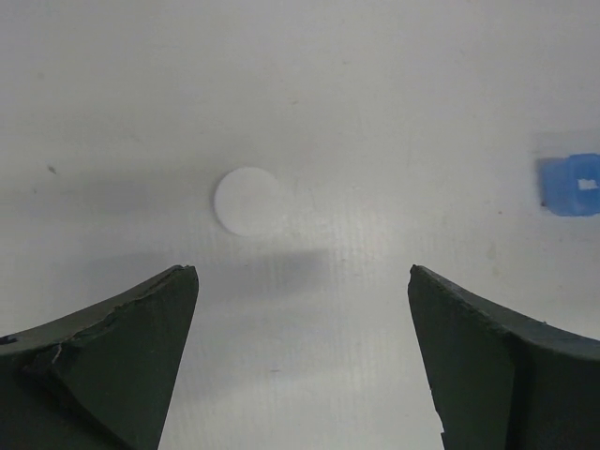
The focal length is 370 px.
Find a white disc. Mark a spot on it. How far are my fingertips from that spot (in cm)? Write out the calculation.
Where the fingertips would meet: pixel (300, 273), depth ~ 14.9 cm
White disc: pixel (246, 202), depth ~ 21.0 cm
Forward = object depth - fingertip depth = 21.0 - 14.9 = 6.1 cm
Right of the fingertips ~ -3.1 cm
Down from the fingertips ~ -3.3 cm
Distance = sqrt(forward**2 + right**2 + down**2) = sqrt(6.1**2 + (-3.1)**2 + (-3.3)**2) = 7.6 cm
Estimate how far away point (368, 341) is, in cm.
22.6
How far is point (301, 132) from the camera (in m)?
0.218
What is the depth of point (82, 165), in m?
0.192
